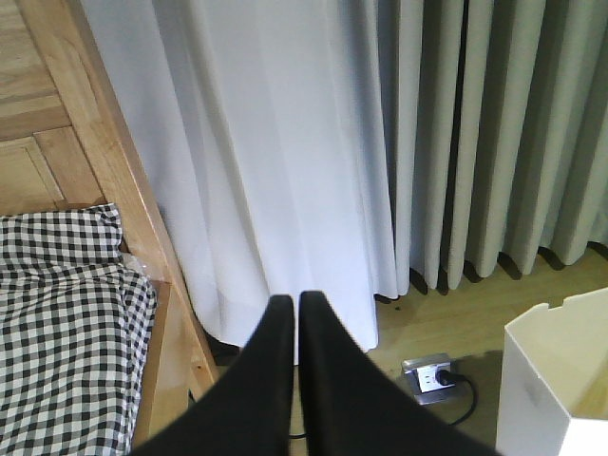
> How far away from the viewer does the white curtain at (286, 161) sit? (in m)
0.928 m.
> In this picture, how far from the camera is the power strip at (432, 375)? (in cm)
113.1 cm.
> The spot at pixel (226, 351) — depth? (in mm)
1254 mm.
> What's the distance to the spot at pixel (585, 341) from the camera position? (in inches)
28.9 in.
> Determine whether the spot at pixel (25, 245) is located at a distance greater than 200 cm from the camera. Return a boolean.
False
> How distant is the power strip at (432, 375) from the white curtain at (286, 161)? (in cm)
63.5 cm.
